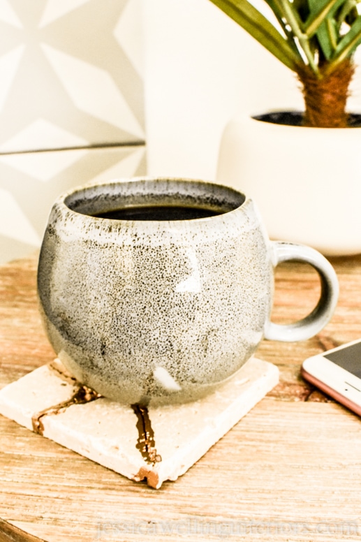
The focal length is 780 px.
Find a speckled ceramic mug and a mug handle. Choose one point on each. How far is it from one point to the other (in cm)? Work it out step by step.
Speckled ceramic mug: pixel (163, 287), depth: about 30.0 cm
Mug handle: pixel (325, 297), depth: about 35.1 cm
Offset in the image plane: about 7.2 cm
Depth offset = 35.1 - 30.0 = 5.1 cm
Total distance = sqrt(offset in the image plane^2 + depth offset^2) = sqrt(7.2^2 + 5.1^2) = 8.8 cm
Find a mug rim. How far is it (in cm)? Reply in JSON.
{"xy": [146, 182], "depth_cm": 36.6}
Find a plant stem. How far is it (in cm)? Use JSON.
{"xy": [326, 96], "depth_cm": 48.7}
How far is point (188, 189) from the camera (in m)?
0.366
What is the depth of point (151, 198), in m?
0.368
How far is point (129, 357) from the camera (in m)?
0.306
